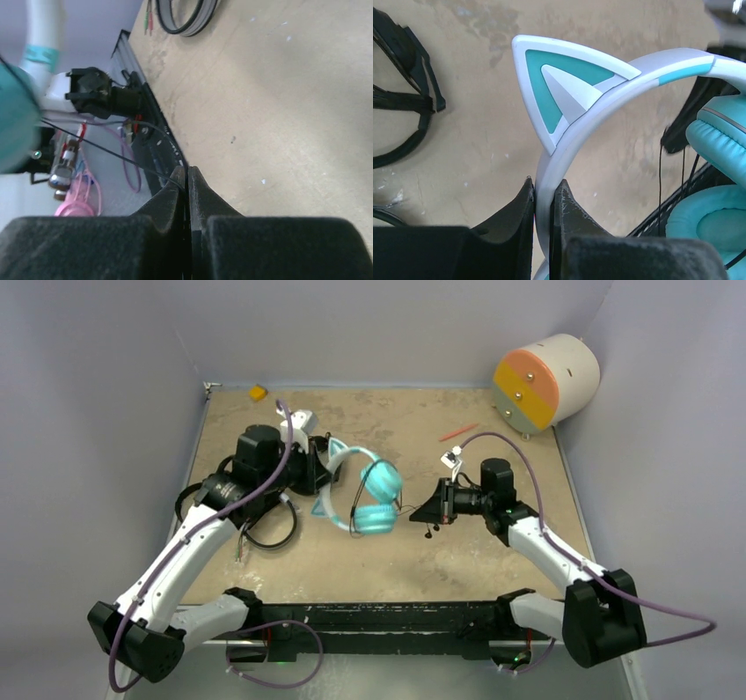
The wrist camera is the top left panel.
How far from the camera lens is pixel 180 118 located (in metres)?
0.451

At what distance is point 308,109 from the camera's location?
0.258 meters

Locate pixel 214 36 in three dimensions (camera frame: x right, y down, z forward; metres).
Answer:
(0.043, -0.161, 0.397)

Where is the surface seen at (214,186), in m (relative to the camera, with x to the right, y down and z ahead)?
(0.040, 0.067, 0.361)

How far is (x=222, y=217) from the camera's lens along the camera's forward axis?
3.4 centimetres

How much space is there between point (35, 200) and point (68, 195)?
2.107 metres

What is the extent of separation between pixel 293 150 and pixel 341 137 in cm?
4.9

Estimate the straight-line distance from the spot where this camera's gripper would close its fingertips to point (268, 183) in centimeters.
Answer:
16.9

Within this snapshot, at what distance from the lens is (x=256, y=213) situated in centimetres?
29.7

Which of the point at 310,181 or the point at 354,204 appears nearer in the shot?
the point at 354,204

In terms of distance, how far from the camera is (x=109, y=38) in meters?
0.748

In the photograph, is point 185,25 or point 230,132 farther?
point 185,25

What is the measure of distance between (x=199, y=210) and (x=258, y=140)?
240mm

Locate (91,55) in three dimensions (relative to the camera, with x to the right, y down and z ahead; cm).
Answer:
(-28.4, -25.3, 76.5)

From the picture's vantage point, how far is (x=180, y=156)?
433 millimetres

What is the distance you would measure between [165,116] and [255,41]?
0.783 ft

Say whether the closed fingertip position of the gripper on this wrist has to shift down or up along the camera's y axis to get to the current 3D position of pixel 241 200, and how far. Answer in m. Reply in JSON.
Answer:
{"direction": "down", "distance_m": 0.059}

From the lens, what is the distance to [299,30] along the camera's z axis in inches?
10.84

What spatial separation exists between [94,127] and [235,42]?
2.084ft

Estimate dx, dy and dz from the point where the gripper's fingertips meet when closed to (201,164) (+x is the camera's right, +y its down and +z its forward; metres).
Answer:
(0.022, 0.020, 0.240)

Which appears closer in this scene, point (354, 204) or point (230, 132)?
point (354, 204)

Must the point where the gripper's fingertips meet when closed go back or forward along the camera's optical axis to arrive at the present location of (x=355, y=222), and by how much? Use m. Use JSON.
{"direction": "forward", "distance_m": 0.062}

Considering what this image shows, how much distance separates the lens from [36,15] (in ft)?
0.718

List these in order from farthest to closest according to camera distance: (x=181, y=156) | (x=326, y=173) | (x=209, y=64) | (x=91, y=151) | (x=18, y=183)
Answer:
1. (x=18, y=183)
2. (x=91, y=151)
3. (x=181, y=156)
4. (x=209, y=64)
5. (x=326, y=173)

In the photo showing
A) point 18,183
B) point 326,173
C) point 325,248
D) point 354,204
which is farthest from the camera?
point 18,183

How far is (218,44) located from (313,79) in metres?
0.174

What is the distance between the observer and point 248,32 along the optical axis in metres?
0.338
